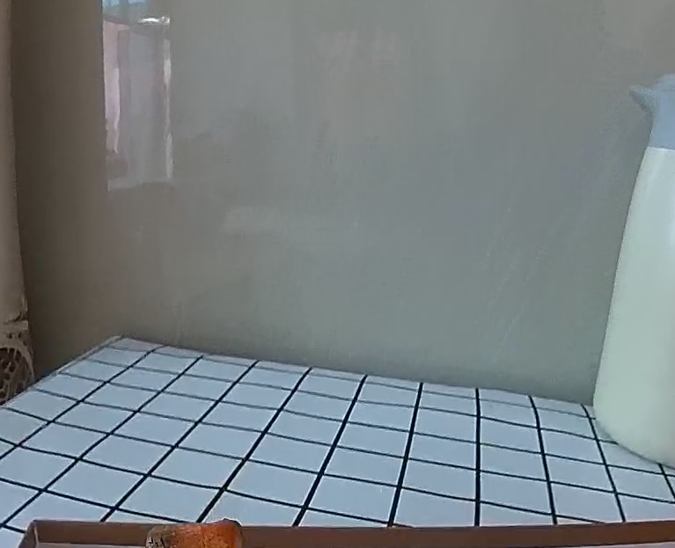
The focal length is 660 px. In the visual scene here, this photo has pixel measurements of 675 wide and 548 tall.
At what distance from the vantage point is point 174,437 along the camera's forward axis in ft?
1.351

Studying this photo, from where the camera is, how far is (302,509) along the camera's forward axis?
340 mm

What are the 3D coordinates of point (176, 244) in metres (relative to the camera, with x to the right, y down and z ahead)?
(-0.147, -0.029, 0.599)

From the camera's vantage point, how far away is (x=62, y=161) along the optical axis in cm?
60.5

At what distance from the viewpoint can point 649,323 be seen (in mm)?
429

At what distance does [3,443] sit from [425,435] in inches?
11.27

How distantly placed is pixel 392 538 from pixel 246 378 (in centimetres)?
29.9

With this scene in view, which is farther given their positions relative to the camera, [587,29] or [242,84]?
[242,84]

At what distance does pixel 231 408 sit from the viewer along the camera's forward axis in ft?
1.523

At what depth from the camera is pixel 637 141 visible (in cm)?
50.9

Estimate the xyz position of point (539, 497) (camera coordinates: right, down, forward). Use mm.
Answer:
(129, 129, 376)

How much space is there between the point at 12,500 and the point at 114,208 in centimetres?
34.7

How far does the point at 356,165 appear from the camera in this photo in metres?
0.559

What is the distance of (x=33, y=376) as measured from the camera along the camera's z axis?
614 mm

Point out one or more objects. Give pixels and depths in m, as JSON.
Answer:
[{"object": "checked table", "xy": [242, 436], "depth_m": 0.421}]

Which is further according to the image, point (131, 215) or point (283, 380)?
point (131, 215)

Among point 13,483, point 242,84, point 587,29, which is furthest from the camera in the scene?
point 242,84

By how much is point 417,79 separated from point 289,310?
0.764 ft
